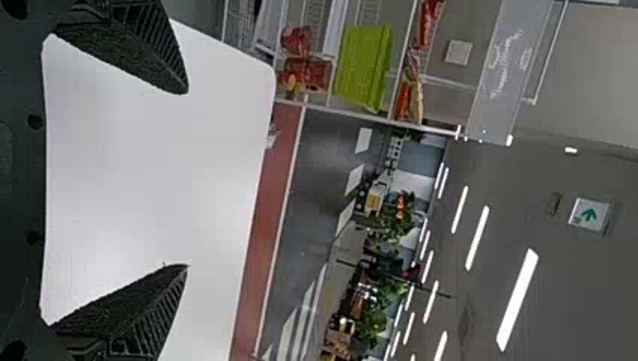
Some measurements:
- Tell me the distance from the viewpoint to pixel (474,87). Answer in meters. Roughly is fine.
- approximately 1.77 m
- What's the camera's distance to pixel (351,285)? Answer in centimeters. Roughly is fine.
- approximately 1059 cm
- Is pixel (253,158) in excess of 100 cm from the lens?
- no
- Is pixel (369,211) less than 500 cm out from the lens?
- no
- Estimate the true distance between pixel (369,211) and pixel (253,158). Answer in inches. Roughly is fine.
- approximately 345 in
